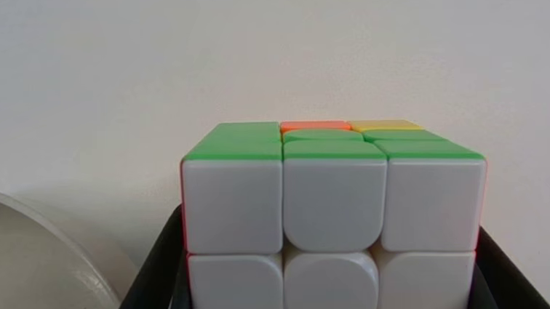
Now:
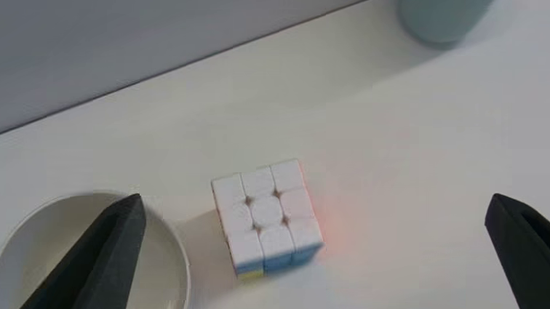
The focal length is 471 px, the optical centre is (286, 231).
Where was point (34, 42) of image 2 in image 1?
out of view
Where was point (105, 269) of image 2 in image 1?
on the gripper
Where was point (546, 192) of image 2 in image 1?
out of view
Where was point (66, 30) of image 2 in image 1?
out of view
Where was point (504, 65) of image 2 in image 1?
out of view
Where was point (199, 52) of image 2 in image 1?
out of view
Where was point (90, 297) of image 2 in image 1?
on the gripper
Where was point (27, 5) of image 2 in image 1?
out of view
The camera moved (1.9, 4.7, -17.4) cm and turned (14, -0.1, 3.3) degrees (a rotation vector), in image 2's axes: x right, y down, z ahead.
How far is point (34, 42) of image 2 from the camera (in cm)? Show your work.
In image 1: out of view, so can't triangulate
Depth ≈ 29.0 cm
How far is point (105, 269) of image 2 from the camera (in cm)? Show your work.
In image 1: it moves with the camera, so can't triangulate
Depth ≈ 9.5 cm
